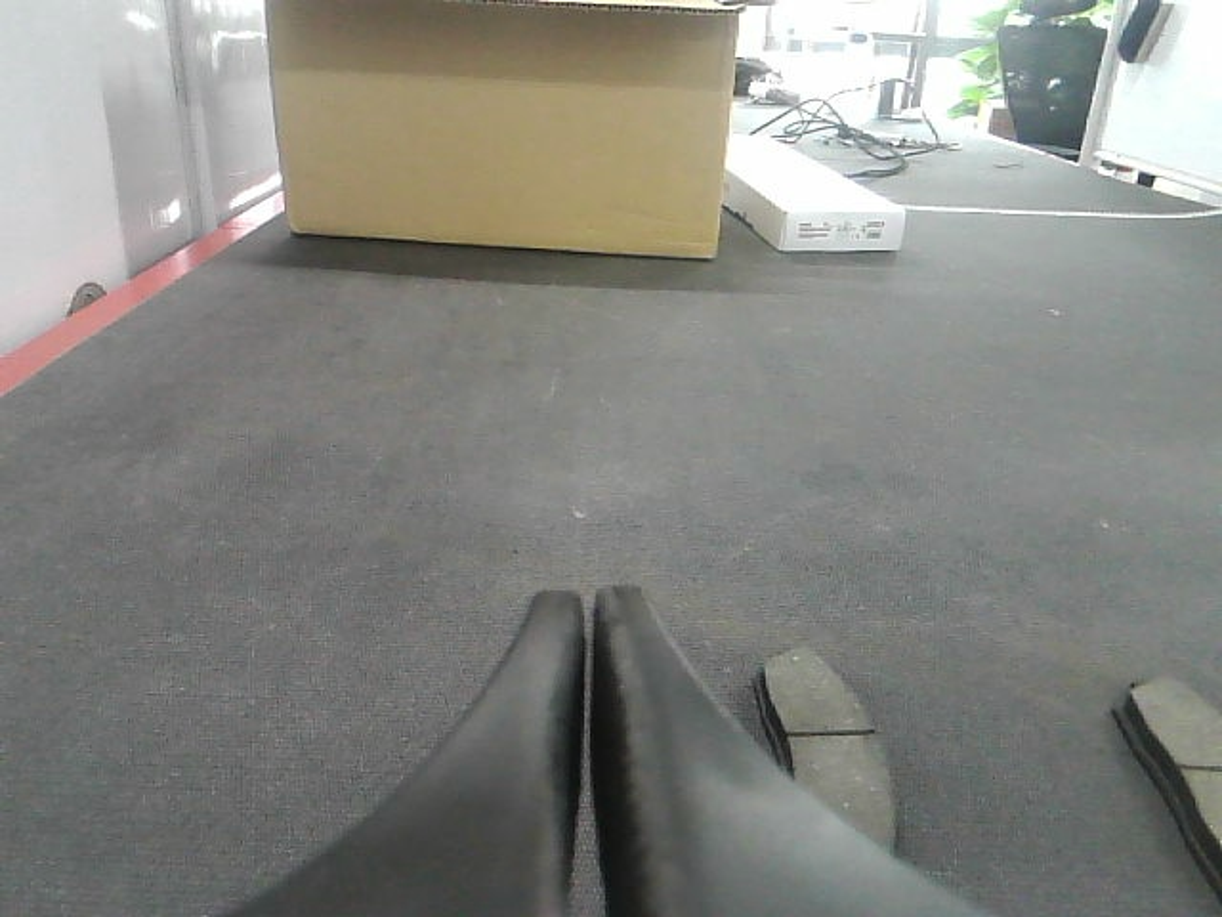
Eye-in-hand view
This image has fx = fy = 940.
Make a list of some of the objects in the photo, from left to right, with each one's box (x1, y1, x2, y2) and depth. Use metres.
- brown cardboard box: [267, 0, 739, 258]; 0.938 m
- white box: [724, 136, 905, 252]; 1.053 m
- whiteboard: [1098, 0, 1222, 189]; 1.546 m

